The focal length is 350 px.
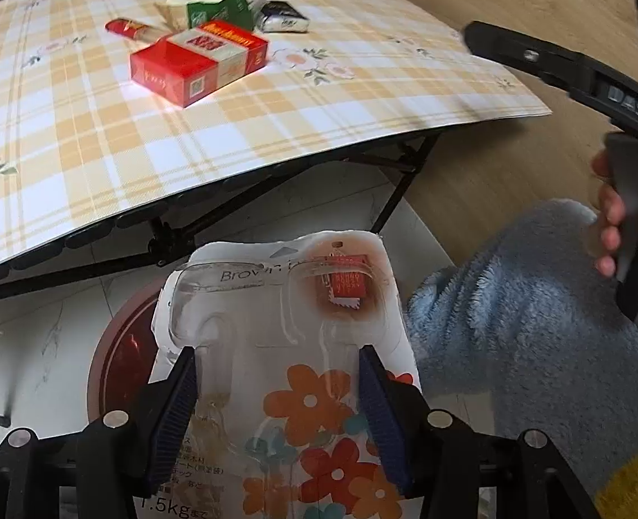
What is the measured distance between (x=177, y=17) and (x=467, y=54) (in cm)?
44.7

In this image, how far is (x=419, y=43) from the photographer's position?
39.6 cm

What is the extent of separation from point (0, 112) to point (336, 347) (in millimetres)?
268

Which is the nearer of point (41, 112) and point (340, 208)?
point (41, 112)

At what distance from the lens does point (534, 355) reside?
0.799 ft

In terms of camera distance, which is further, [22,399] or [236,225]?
[236,225]

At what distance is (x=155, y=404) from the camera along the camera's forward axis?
7.2 centimetres

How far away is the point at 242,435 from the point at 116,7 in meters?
0.425

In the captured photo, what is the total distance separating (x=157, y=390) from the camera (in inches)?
3.08

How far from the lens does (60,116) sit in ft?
0.533

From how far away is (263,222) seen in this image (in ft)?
2.560

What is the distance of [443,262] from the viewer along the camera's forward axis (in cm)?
87.5

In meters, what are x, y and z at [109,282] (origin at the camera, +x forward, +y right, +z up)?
(0.597, -0.414, -0.046)

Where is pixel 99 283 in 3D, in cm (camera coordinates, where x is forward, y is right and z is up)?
(58.9, -43.3, -4.8)

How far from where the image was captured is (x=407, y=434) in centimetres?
7.0

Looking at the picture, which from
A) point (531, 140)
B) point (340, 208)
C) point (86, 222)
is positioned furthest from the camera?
point (340, 208)

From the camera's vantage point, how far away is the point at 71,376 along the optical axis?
483mm

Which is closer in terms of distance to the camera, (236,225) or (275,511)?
(275,511)

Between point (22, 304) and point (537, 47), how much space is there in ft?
2.688

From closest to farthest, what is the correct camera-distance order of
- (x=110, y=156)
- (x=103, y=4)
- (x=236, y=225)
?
(x=110, y=156)
(x=103, y=4)
(x=236, y=225)

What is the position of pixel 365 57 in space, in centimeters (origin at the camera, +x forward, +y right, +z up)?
(30.4, 5.2, 20.1)

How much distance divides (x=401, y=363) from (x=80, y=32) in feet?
1.230

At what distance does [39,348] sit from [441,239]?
3.195ft
